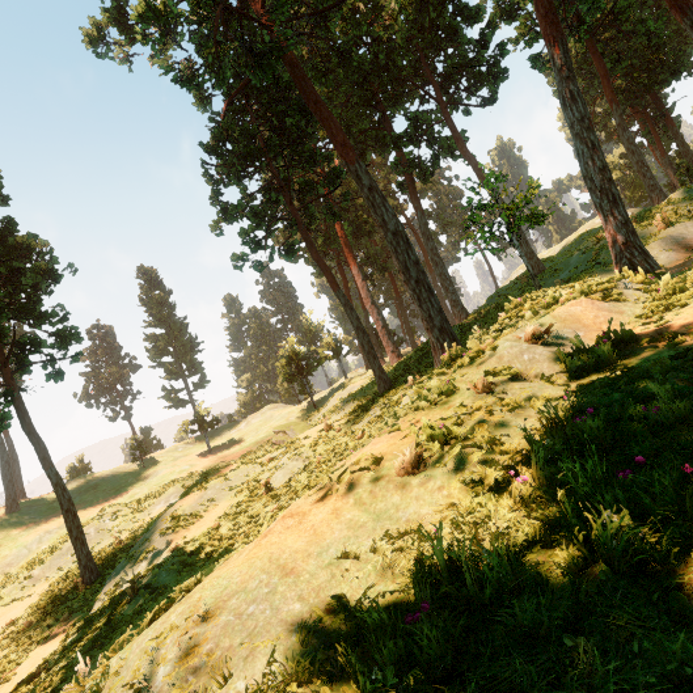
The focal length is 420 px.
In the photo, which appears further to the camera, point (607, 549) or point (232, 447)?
point (232, 447)

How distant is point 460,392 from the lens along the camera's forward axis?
5752mm

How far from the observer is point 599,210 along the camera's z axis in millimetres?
12289

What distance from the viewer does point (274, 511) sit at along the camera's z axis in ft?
50.6

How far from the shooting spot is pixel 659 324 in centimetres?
567

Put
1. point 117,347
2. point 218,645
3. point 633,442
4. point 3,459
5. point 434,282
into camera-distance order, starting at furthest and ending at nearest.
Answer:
point 117,347, point 434,282, point 3,459, point 633,442, point 218,645

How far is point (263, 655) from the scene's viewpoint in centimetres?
279

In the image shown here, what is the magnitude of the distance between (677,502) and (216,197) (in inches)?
1021

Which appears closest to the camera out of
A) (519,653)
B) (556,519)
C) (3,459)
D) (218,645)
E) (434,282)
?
(519,653)

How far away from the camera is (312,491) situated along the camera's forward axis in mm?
4850

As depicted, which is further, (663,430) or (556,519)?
(663,430)

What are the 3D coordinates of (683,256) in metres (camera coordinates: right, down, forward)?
(14.45, -3.89, 16.89)

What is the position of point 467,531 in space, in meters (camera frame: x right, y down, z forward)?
(0.85, 1.27, 2.93)

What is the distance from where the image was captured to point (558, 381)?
5280mm

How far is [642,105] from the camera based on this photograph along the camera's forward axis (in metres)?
38.4

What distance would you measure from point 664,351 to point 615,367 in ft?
1.77

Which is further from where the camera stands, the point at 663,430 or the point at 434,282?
the point at 434,282

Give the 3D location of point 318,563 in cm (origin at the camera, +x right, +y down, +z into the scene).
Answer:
(-21, 174, 349)

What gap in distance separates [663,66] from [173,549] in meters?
54.1

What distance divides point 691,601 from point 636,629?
0.28 meters

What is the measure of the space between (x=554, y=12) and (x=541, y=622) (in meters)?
16.6

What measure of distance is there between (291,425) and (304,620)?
27352 mm

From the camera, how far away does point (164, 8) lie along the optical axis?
14637 millimetres
